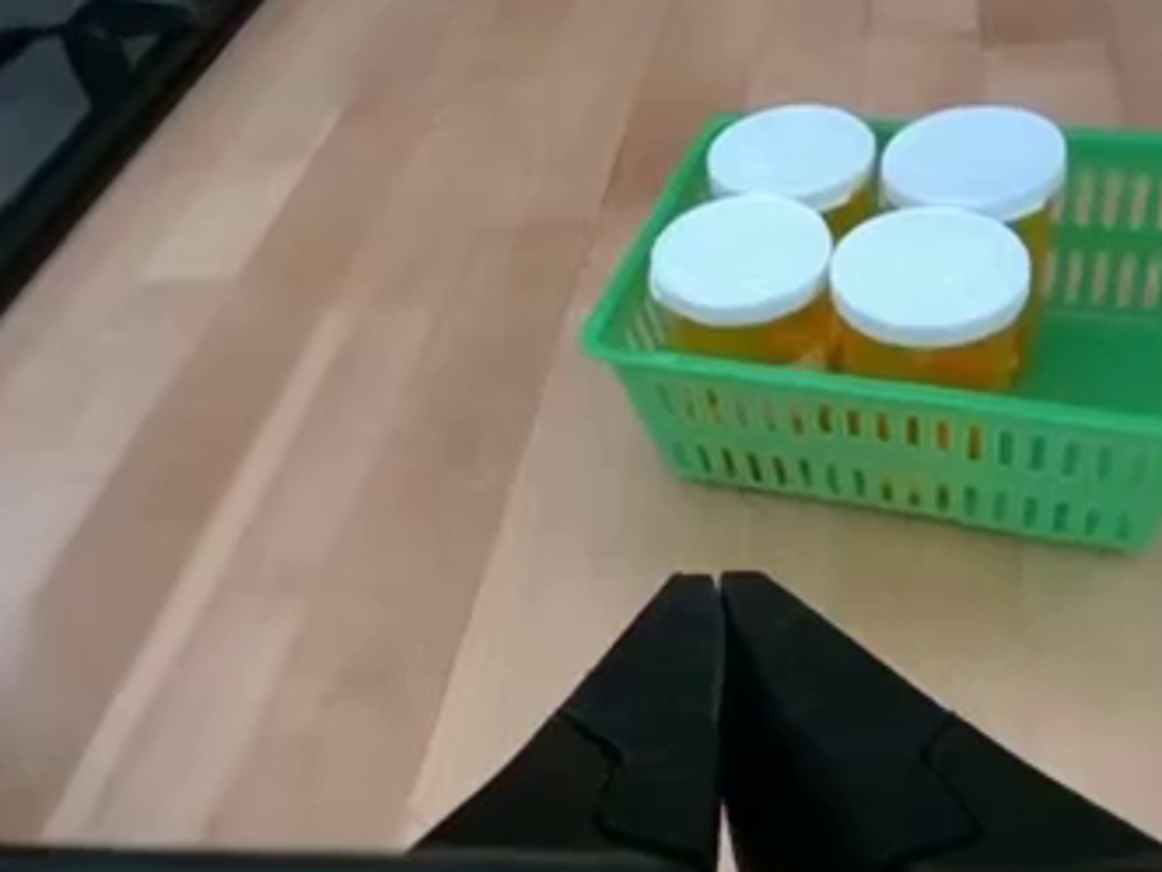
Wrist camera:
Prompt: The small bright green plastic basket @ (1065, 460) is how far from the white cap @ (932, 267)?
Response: A string stretched from the white cap @ (932, 267) to the small bright green plastic basket @ (1065, 460) would measure 2.1 inches.

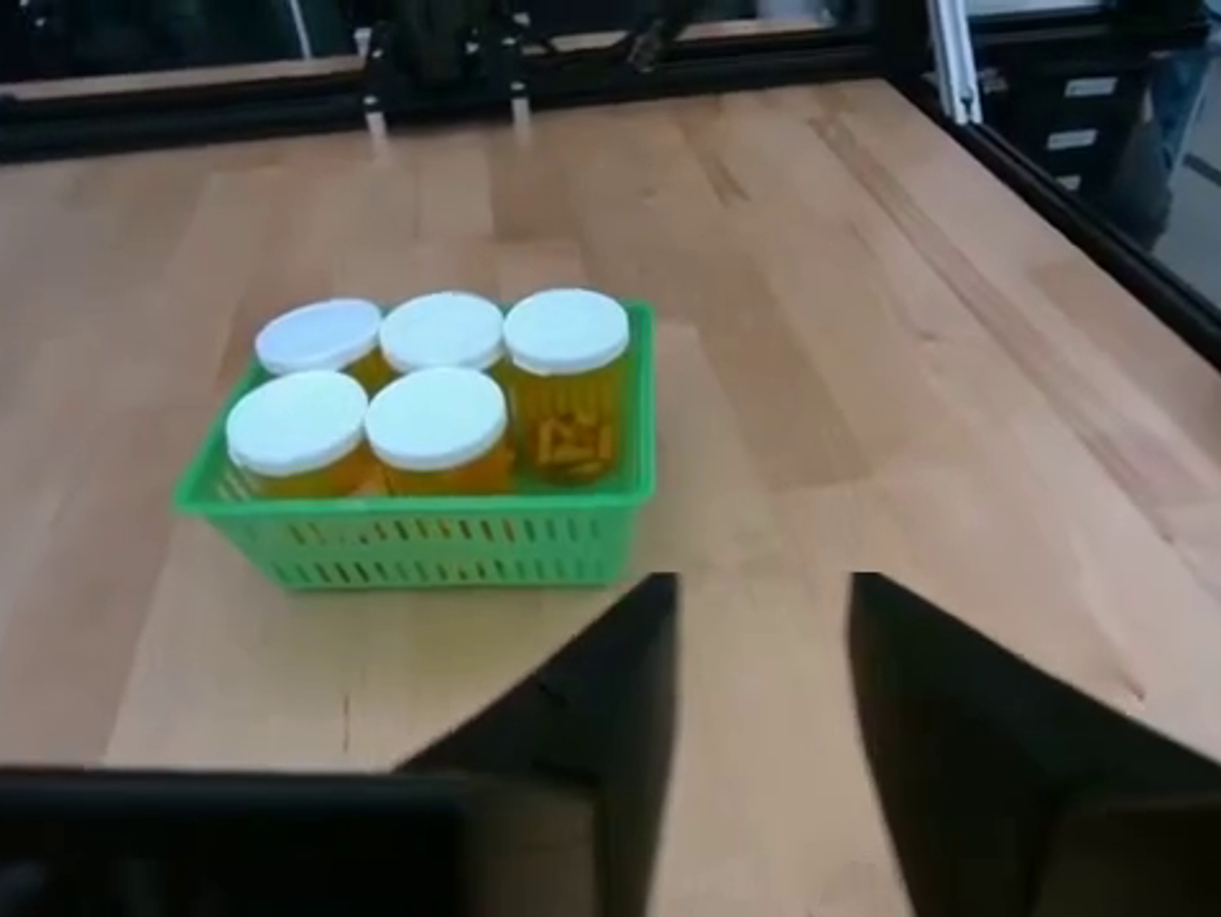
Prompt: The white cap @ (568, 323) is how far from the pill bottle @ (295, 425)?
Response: A string stretched from the pill bottle @ (295, 425) to the white cap @ (568, 323) would measure 3.9 inches.

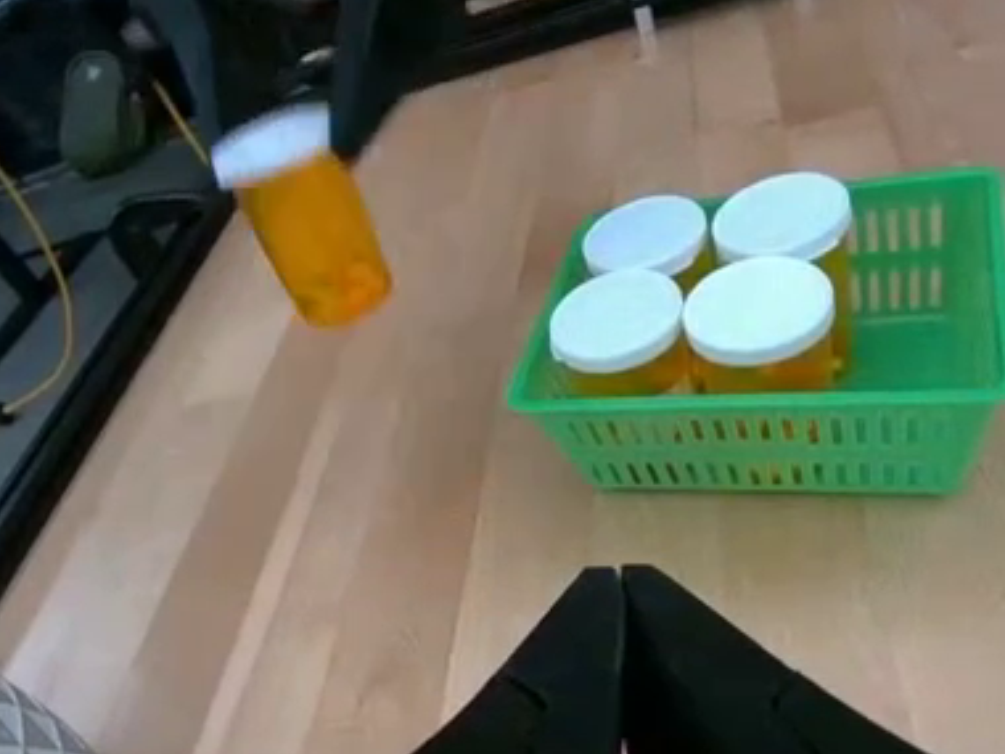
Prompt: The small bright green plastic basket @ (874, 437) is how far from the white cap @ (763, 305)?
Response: A string stretched from the white cap @ (763, 305) to the small bright green plastic basket @ (874, 437) would measure 2.0 inches.

